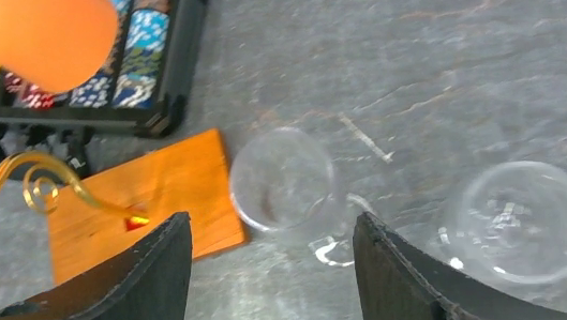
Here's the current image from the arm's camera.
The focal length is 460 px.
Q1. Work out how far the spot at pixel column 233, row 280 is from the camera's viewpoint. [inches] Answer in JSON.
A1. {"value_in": 17.3}

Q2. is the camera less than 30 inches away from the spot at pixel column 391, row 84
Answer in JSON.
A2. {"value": true}

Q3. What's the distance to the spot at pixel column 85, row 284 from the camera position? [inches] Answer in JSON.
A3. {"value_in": 3.5}

